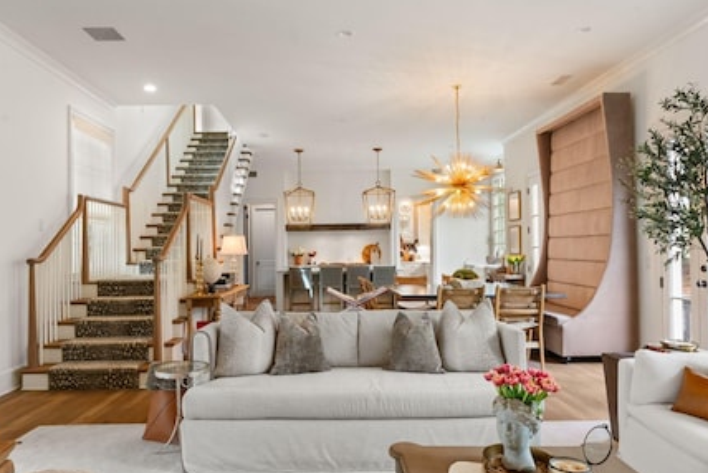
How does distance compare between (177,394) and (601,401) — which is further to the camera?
(601,401)

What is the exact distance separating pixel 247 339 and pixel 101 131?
4.80m

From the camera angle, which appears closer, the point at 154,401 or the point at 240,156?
the point at 154,401

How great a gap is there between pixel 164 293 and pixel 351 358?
2496 mm

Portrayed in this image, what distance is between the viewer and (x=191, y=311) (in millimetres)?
5989

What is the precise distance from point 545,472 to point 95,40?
518cm

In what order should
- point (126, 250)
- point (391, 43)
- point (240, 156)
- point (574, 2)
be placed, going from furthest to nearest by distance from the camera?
point (240, 156)
point (126, 250)
point (391, 43)
point (574, 2)

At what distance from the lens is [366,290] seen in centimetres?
760

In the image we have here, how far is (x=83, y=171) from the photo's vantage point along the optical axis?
652 centimetres

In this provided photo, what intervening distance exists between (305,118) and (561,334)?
15.4 feet

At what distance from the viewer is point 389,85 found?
6.58 meters

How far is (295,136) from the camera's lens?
374 inches

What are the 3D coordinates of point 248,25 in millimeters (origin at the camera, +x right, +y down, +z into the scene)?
(-930, -1844, 4782)

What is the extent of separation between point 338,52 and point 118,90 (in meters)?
3.08

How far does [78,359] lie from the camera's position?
17.3 feet

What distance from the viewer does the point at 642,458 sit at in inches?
117

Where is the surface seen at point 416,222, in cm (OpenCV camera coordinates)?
(146, -32, 1307)

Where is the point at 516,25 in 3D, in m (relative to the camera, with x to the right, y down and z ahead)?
(1.42, -1.85, 4.90)

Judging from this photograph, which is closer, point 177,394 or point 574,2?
point 177,394

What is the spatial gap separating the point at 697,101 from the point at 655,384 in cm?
221

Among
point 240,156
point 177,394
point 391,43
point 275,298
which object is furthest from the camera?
point 275,298

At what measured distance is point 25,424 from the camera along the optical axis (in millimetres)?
3977

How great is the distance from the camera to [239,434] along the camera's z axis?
10.2 feet
